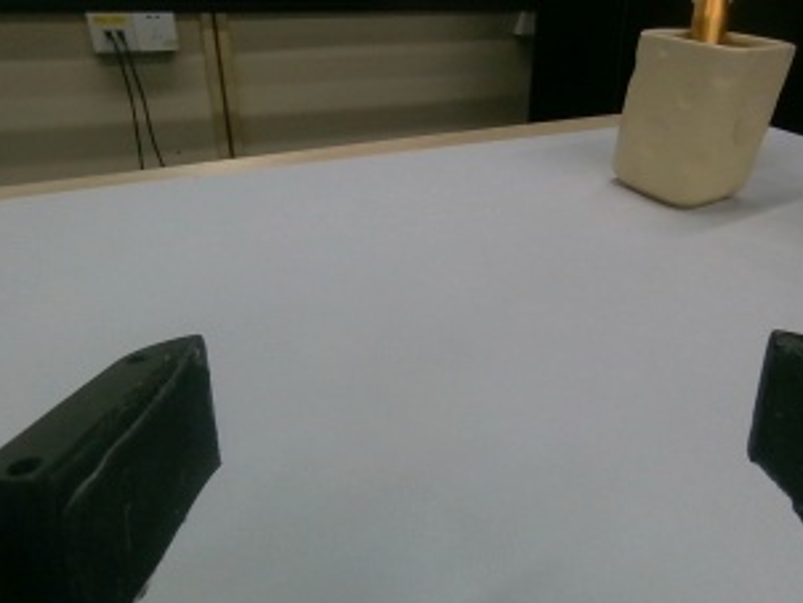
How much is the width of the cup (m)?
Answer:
0.096 m
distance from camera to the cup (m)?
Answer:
0.373 m
